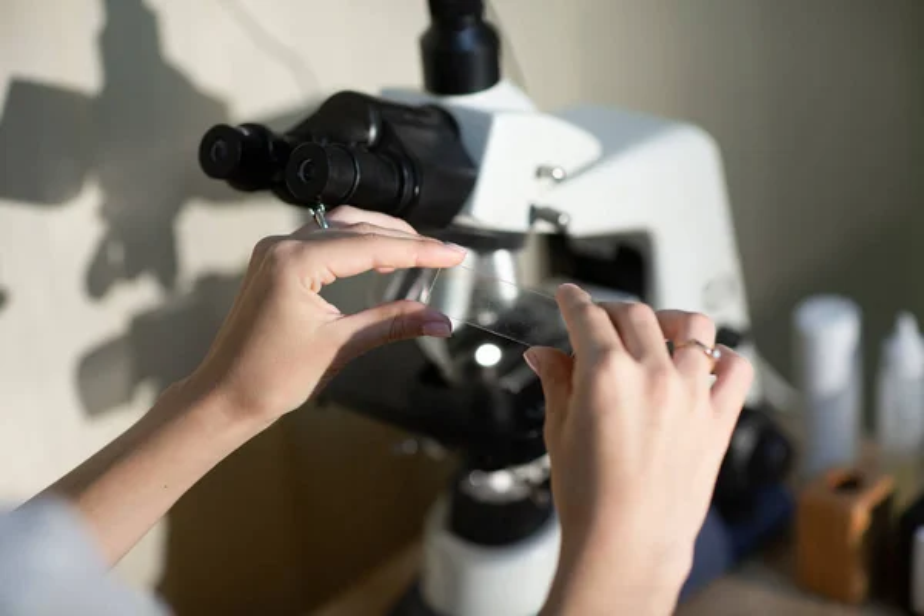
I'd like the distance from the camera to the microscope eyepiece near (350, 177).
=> Approx. 815 millimeters.
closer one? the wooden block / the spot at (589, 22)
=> The wooden block.
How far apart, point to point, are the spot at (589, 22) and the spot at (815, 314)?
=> Approx. 306 millimeters.
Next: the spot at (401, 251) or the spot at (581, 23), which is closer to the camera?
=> The spot at (401, 251).
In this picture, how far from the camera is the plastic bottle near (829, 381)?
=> Approx. 1145 millimeters.
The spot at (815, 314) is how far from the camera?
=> Approx. 1146 millimeters.
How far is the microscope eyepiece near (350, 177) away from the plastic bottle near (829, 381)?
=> Approx. 484 millimeters.
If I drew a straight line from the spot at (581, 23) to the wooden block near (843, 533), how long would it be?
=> Approx. 469 millimeters.
